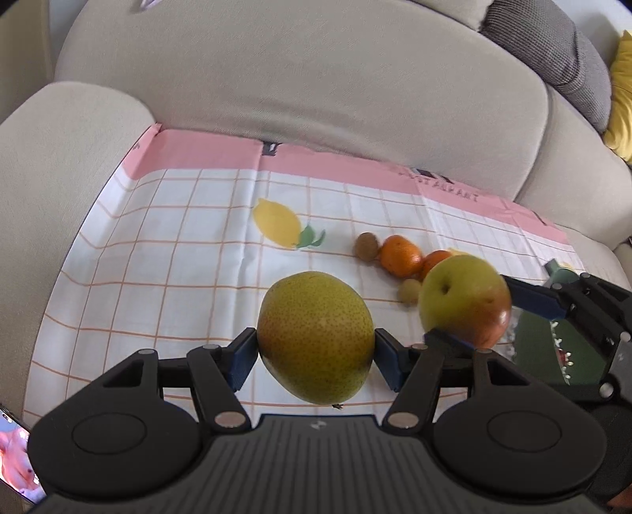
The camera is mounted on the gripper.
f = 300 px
Question: What width must the gripper clear to close on the yellow-green speckled pear near x=315, y=327 (mm)?
Answer: 54 millimeters

